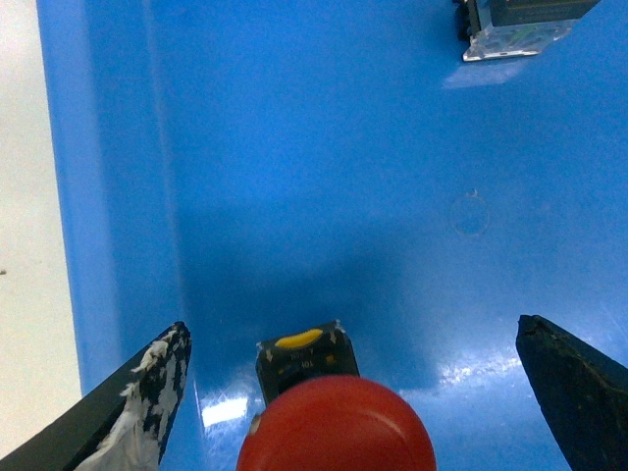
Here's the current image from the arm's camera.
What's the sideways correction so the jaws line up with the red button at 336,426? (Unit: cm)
Left: 0.7 centimetres
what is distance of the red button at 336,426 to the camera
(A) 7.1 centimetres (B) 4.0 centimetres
A
